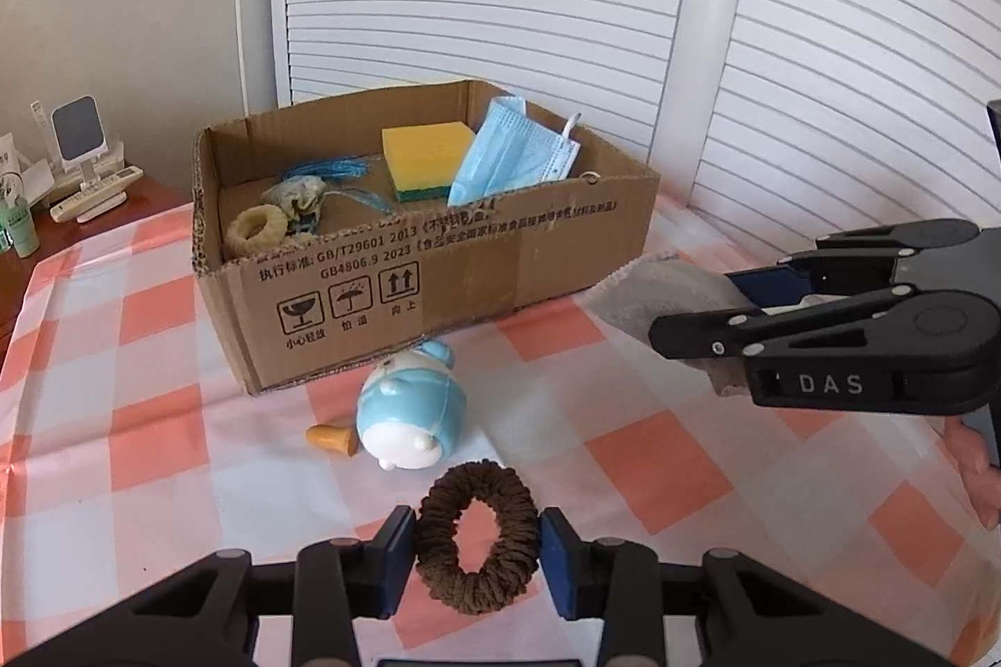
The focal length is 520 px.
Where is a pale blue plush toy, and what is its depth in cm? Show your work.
Pixel: (411, 415)
Endpoints: (392, 356), (427, 467)
Size in the image = √((427 - 392)² + (467 - 356)²) = 116 px
True size ≈ 4.6 cm
Depth = focal length · true size / size in the image = 520 · 4.6 / 116 = 20.6 cm
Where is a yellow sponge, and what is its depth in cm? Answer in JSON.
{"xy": [426, 154], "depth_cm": 33.8}
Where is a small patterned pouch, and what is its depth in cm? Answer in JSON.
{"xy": [294, 194], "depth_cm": 30.5}
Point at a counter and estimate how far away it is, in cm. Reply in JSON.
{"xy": [135, 430], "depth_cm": 22.1}
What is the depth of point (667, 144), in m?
0.424
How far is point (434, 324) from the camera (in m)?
0.265
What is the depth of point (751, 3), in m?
0.294
